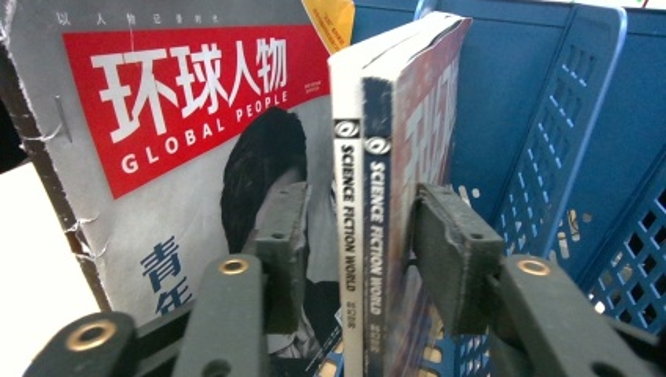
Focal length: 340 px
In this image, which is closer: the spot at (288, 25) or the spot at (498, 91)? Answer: the spot at (288, 25)
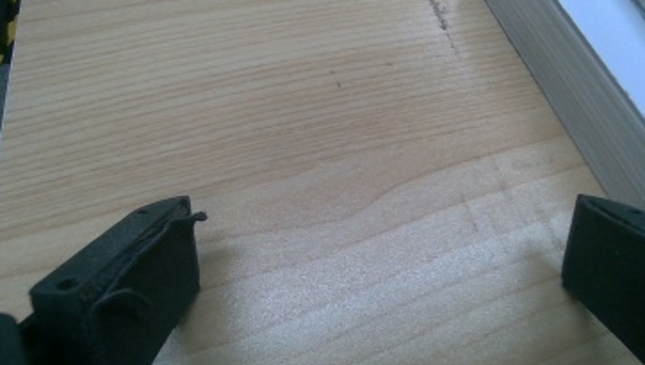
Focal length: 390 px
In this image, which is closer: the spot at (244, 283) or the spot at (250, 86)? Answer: the spot at (244, 283)
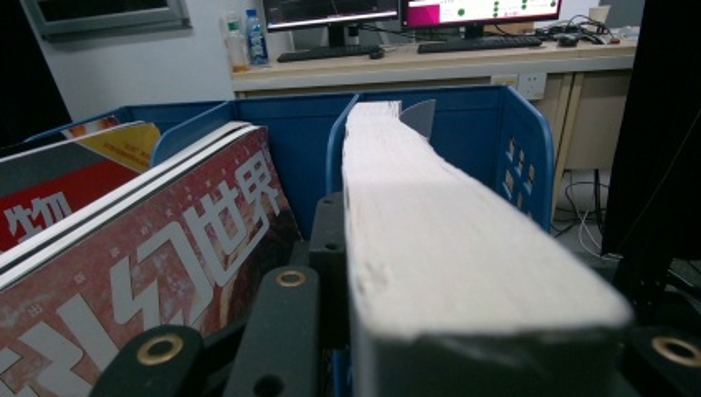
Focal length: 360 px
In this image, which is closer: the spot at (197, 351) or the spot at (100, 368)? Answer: the spot at (197, 351)
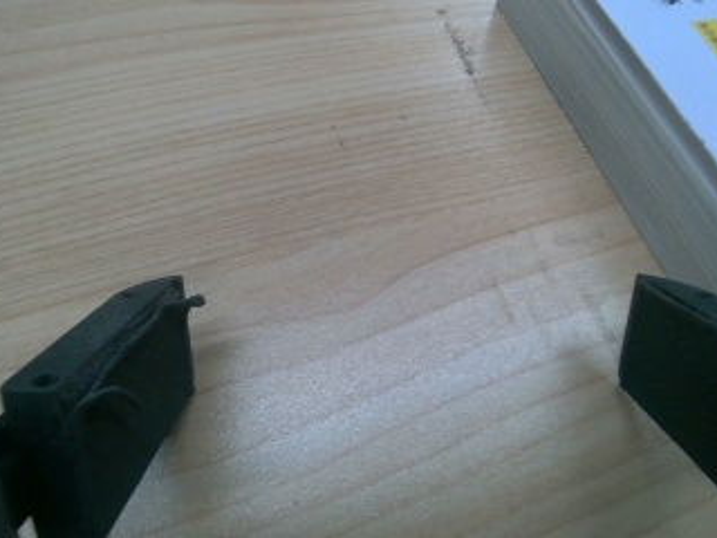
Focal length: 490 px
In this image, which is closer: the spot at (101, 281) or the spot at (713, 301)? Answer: the spot at (713, 301)
